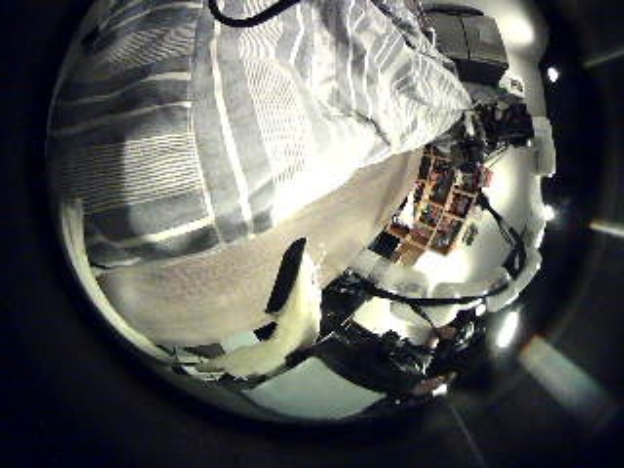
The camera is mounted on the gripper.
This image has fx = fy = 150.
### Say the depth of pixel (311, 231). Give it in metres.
From where the picture was taken, pixel (311, 231) is about 0.168 metres away.

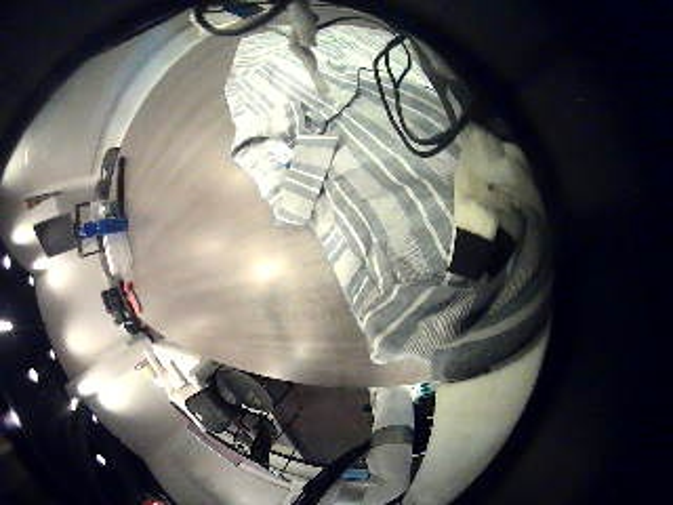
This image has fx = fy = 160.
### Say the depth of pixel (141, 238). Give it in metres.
From where the picture was taken, pixel (141, 238) is about 0.463 metres away.

